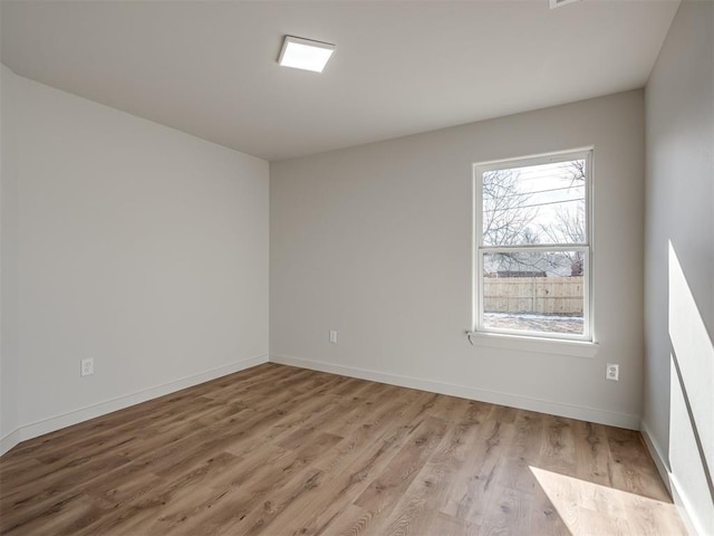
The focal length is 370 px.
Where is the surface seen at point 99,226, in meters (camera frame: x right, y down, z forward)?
(-2.12, -0.34, 3.05)

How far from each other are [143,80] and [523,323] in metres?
3.57

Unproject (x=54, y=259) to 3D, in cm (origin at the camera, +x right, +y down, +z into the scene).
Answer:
(-226, -6, 276)

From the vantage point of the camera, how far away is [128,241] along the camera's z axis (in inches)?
128

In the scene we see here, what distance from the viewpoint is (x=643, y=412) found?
2.74 meters

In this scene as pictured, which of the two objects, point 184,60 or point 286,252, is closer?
point 184,60

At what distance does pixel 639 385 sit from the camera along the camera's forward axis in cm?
278

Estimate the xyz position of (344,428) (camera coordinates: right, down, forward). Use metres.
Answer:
(-0.10, 1.24, 2.87)

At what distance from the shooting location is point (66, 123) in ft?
9.30

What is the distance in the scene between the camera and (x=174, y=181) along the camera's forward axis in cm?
365

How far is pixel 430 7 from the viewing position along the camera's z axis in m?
1.90

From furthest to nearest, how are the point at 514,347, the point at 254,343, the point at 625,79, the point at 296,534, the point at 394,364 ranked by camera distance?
the point at 254,343 > the point at 394,364 > the point at 514,347 > the point at 625,79 > the point at 296,534

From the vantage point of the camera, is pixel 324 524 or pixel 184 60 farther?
pixel 184 60

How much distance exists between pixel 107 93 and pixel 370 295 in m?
2.91

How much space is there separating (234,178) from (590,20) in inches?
141

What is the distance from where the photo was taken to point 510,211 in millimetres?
3365

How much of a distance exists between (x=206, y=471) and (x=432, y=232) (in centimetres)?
269

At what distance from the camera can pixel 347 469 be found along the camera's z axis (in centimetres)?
228

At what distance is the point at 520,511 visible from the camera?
1.89 metres

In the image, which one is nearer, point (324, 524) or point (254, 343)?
point (324, 524)

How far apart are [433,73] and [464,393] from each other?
8.96 ft

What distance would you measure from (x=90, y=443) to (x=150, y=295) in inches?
51.4

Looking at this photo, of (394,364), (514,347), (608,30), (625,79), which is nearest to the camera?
(608,30)
